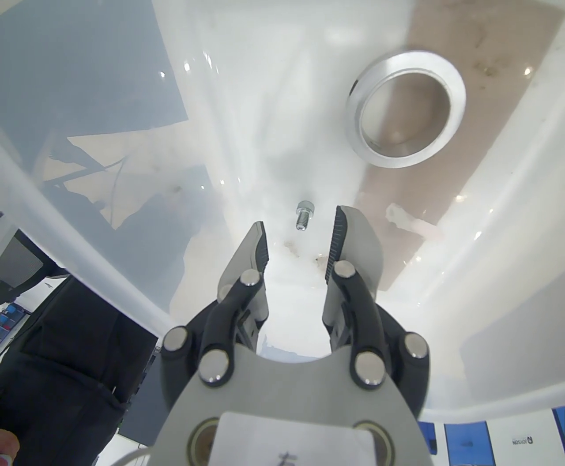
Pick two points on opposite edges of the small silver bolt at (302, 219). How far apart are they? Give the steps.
Actual size ≈ 2.2 cm
Edges: (300, 230), (307, 201)
Apparent size = sqrt((307 - 300)^2 + (230 - 201)^2) = 30 px
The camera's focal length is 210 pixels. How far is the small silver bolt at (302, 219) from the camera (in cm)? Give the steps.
Distance from the camera = focal length * actual size / apparent size = 210 * 2.2 / 30 = 15.4 cm
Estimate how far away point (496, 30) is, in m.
0.076
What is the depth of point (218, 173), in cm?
14.9
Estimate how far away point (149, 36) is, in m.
0.093
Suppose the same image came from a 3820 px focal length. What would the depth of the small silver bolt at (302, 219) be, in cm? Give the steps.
Distance from the camera = focal length * actual size / apparent size = 3820 * 2.2 / 30 = 280.1 cm
